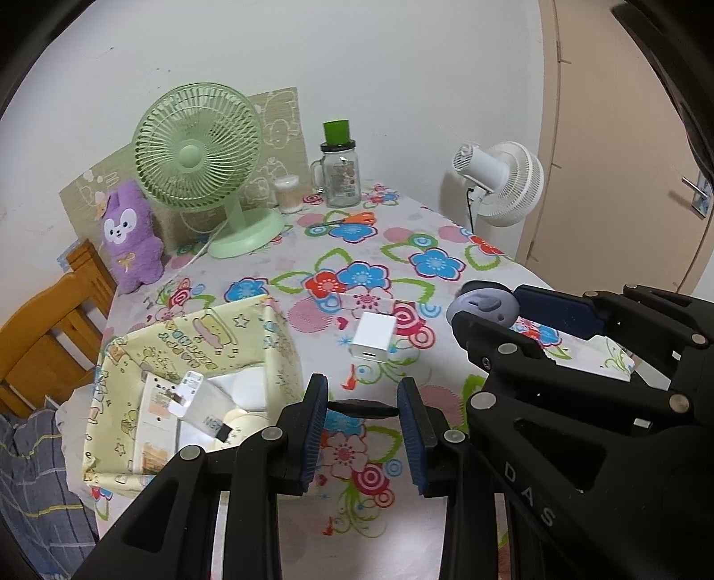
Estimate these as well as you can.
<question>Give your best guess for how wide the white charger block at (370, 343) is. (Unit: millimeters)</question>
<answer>about 37 mm</answer>
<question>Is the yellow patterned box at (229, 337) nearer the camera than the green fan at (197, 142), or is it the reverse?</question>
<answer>the yellow patterned box</answer>
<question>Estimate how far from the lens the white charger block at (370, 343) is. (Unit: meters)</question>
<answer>about 0.274 m</answer>
